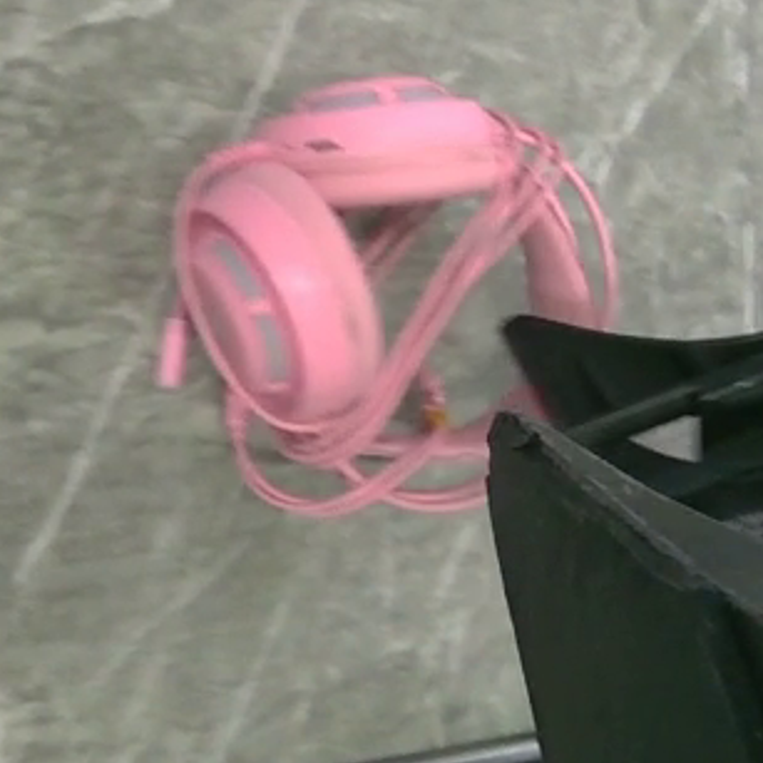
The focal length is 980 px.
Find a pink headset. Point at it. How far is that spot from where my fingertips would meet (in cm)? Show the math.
Where the fingertips would meet: at (223, 428), depth ≈ 14.9 cm
Pink headset: at (274, 279), depth ≈ 35.7 cm
Forward = object depth - fingertip depth = 35.7 - 14.9 = 20.8 cm
Right of the fingertips ≈ 1.0 cm
Down from the fingertips ≈ -3.0 cm
Total distance = sqrt(forward^2 + right^2 + down^2) = sqrt(20.8^2 + 1.0^2 + (-3.0)^2) = 21.0 cm
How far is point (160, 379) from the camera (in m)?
0.434
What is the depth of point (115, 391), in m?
0.424
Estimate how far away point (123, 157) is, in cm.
42.1
